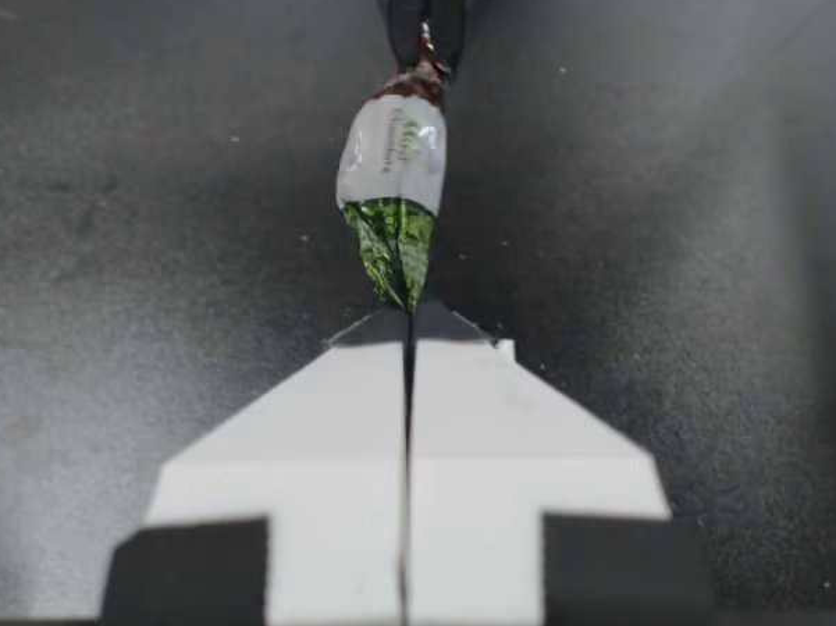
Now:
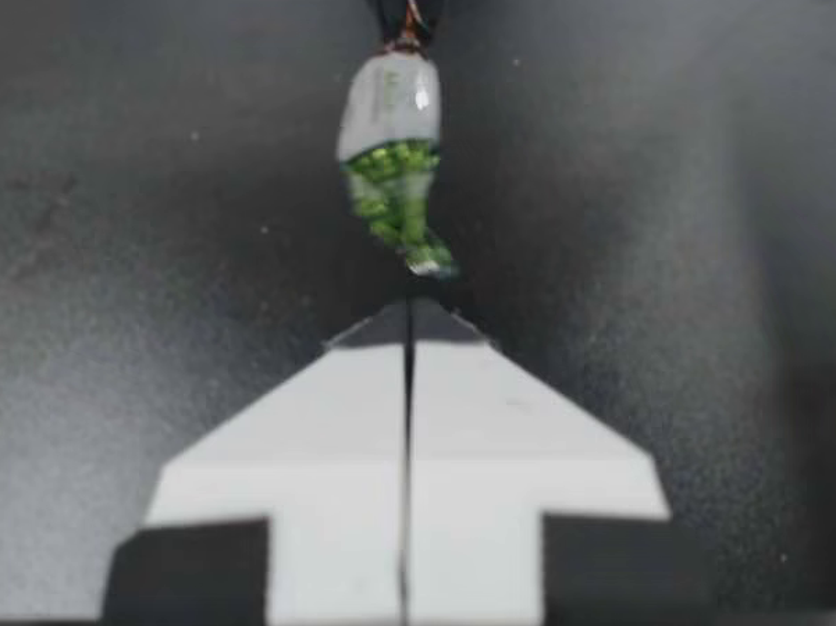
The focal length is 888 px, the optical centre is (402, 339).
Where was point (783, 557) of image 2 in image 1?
[826, 584]
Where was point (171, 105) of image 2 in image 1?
[212, 106]
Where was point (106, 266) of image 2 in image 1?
[146, 271]
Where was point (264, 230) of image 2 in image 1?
[305, 237]
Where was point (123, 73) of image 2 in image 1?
[163, 72]
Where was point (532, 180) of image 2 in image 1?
[577, 191]
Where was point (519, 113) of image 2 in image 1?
[565, 121]
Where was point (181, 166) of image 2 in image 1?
[222, 169]
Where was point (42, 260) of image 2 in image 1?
[82, 264]
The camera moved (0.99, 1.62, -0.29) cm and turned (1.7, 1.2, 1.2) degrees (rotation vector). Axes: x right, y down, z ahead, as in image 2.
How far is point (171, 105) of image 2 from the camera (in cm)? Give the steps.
Match in image 1: (212, 106)
Lens distortion: small
Corrected for the turn = (212, 106) rotated by (-1.7, -1.2, -1.2) degrees = (189, 137)
Shift in y = 137 - 105 = 32 px
Pixels from centre = 137 - 339 = -202 px
Depth = (focal length * move down - pixels from centre * move ahead) / shift = (888 * 1.62 - (-202) * (-0.29)) / 32 = (1438.56 - 58.58) / 32 = 1379.98 / 32 = 43.1 cm
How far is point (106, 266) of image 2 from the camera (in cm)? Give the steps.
Match in image 1: (146, 271)
Lens distortion: small
Corrected for the turn = (146, 271) rotated by (-1.7, -1.2, -1.2) degrees = (125, 303)
Shift in y = 303 - 266 = 37 px
Pixels from centre = 303 - 339 = -36 px
Depth = (focal length * move down - pixels from centre * move ahead) / shift = (888 * 1.62 - (-36) * (-0.29)) / 37 = (1438.56 - 10.44) / 37 = 1428.12 / 37 = 38.6 cm
